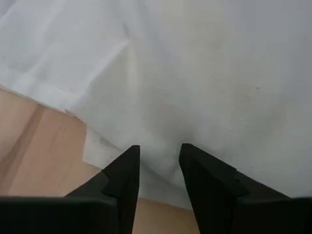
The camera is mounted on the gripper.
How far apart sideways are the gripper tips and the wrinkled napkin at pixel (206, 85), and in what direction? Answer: right: 2.5 centimetres
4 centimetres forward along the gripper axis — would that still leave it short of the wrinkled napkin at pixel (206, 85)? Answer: no
